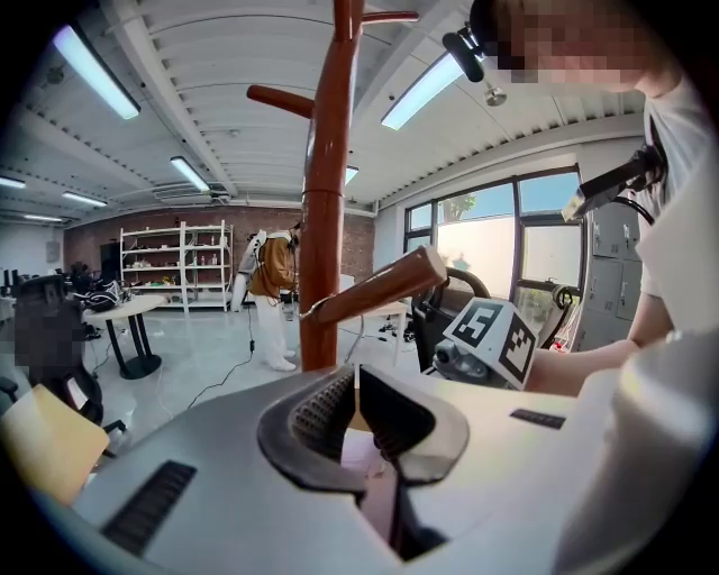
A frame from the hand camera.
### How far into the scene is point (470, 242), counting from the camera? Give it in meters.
2.83 metres

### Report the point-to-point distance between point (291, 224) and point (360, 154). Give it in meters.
2.62 metres

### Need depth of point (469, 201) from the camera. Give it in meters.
2.75 metres

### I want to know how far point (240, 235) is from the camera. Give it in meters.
3.76 metres

